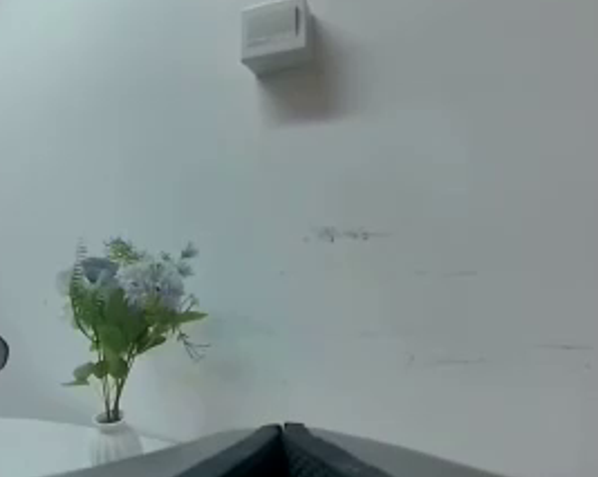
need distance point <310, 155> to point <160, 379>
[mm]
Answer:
roughly 388 mm
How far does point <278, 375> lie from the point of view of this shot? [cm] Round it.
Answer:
Approximately 41 cm.
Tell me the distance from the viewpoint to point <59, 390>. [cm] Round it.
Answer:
I'd say 53 cm.
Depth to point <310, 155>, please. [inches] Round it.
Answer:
Around 16 in.
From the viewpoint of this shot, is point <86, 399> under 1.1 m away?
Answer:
Yes.
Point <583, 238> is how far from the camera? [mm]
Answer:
Point <583, 238> sits about 312 mm away.
